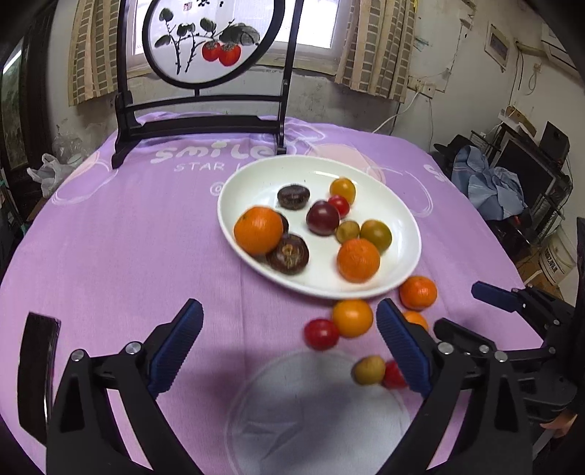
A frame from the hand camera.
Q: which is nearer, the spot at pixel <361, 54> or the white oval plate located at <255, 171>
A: white oval plate located at <255, 171>
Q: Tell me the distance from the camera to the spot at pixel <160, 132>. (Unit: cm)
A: 38
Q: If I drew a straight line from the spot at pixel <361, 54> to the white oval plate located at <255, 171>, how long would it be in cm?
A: 72
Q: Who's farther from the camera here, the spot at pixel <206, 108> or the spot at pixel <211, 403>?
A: spot at pixel <206, 108>
